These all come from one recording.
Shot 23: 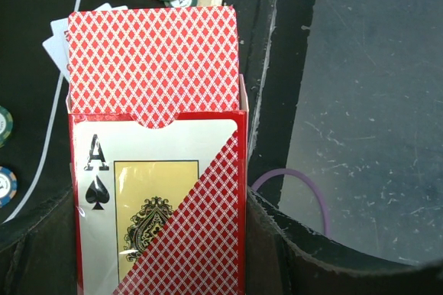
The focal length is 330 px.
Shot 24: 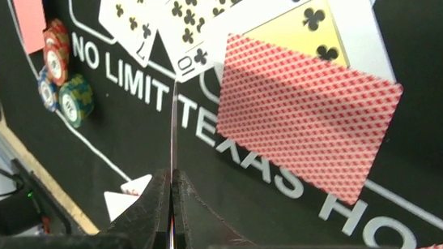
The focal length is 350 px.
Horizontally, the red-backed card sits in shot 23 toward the left.
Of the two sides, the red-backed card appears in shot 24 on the right.
